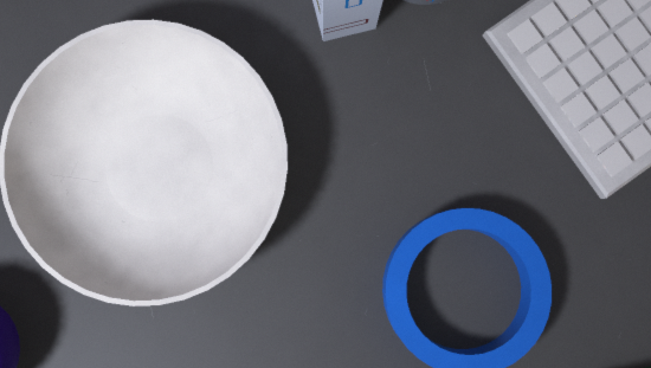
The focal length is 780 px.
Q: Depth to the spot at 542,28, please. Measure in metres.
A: 0.488 m
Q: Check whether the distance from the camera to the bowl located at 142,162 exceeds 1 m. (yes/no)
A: No
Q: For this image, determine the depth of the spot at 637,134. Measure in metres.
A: 0.483 m
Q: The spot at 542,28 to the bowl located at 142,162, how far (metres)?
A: 0.267 m
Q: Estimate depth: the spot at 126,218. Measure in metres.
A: 0.491 m
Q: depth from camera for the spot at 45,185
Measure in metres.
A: 0.474 m
